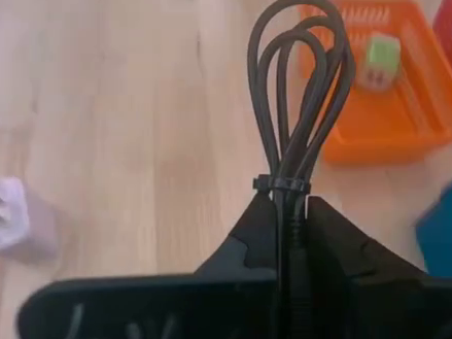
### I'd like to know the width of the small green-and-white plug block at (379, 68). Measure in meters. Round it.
0.03 m

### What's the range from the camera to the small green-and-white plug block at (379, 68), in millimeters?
295 mm

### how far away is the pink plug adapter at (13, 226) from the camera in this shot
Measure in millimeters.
185 mm

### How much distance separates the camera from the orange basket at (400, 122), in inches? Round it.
12 in

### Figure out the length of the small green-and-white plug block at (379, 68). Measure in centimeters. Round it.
5 cm

